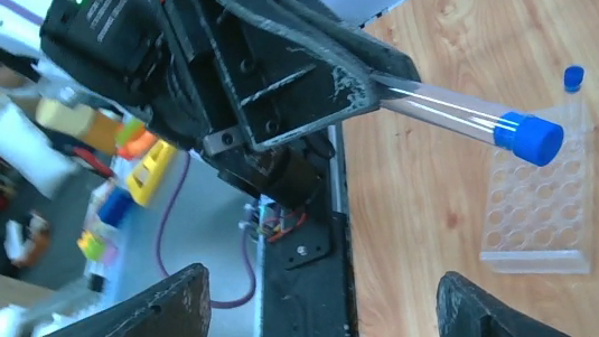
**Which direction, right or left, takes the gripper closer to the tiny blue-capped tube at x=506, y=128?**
Right

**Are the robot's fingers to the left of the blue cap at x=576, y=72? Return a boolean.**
True

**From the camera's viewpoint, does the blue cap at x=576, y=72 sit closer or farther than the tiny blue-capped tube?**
Farther

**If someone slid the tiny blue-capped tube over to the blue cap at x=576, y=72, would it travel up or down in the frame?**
Up

